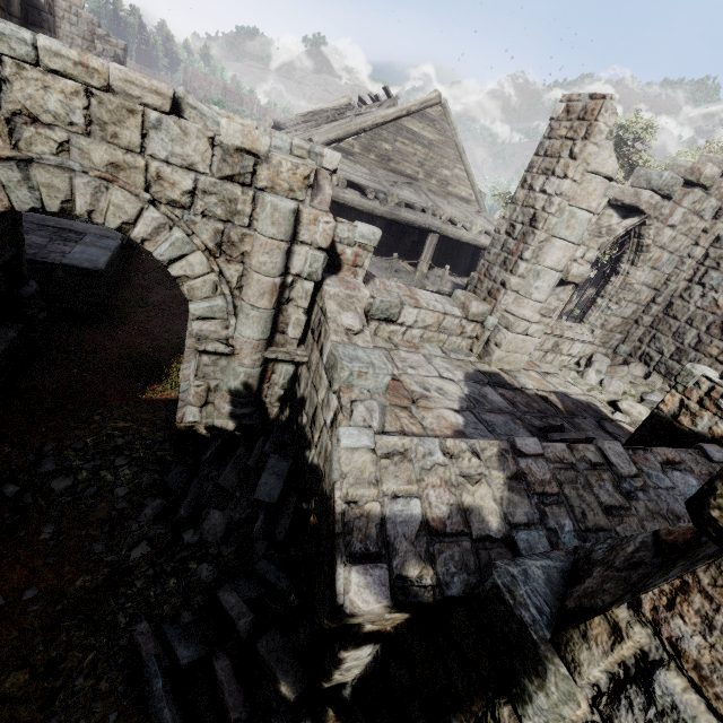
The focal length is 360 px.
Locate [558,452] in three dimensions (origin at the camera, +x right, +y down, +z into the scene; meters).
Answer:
(1.92, 0.89, 3.53)

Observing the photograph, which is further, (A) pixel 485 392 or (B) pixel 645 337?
(B) pixel 645 337

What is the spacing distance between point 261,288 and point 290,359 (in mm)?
1312

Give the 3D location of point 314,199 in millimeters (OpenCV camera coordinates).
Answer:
(-656, -2267, 5055)

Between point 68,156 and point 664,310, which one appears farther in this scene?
point 664,310

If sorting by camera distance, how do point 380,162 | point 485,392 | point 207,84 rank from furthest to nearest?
point 207,84
point 380,162
point 485,392

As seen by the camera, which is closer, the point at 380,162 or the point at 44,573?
the point at 44,573

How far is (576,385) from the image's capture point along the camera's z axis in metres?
9.39

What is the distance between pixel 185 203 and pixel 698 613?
5465mm

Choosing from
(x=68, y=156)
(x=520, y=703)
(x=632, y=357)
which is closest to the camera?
(x=520, y=703)

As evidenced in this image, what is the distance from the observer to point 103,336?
8328 mm

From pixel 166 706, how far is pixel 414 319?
6.81 m

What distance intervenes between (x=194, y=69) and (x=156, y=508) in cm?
7943

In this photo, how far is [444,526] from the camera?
2773 millimetres

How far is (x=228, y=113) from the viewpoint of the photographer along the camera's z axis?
554 cm

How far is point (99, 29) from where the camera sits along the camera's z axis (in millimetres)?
19812

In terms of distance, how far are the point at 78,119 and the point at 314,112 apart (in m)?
17.9

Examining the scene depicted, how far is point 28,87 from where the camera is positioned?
3547 mm

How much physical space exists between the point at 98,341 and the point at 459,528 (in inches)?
341

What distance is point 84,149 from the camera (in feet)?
12.9

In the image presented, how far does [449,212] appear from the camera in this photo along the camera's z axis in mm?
13297

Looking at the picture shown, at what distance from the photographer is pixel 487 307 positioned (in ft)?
27.3

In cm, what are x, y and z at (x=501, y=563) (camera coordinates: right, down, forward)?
(82, 119, 213)
